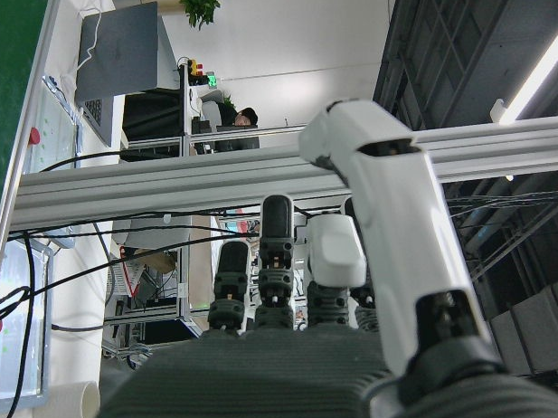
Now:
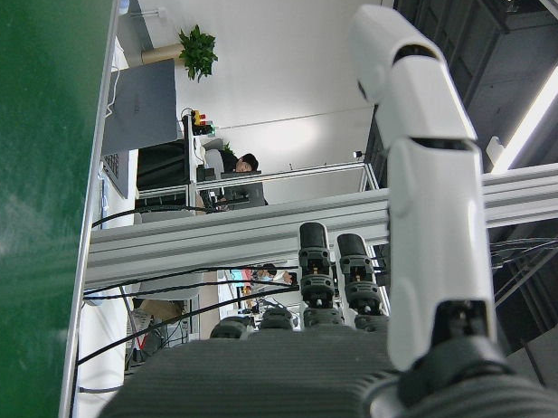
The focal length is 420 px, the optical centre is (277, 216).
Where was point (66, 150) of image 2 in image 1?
out of view
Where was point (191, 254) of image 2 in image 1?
[137, 197]
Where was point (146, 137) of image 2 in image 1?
[127, 83]
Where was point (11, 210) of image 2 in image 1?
out of view
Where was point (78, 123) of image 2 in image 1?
[8, 60]
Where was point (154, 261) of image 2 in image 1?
[101, 203]
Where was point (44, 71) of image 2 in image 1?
out of view
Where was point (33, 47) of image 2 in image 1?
out of view
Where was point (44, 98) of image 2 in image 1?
out of view
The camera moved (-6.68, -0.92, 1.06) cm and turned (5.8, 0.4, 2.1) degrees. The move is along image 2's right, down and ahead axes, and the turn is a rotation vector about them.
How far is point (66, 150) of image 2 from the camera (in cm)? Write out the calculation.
In image 1: out of view, so can't triangulate
Depth by eye ≈ 32.0 cm
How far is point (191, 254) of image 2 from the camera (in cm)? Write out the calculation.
In image 1: (137, 197)
Lens distortion: small
Without the rotation = (137, 197) rotated by (-5.8, -0.4, -2.1) degrees = (134, 245)
Shift in x = 134 - 191 = -57 px
Pixels from centre = 134 - 277 = -143 px
Depth = (focal length · move right - pixels from centre · move ahead) / shift = (420 · (-6.68) - (-143) · 1.06) / (-57) = (-2805.6 - (-151.58)) / (-57) = -2654.02 / (-57) = 46.6 cm
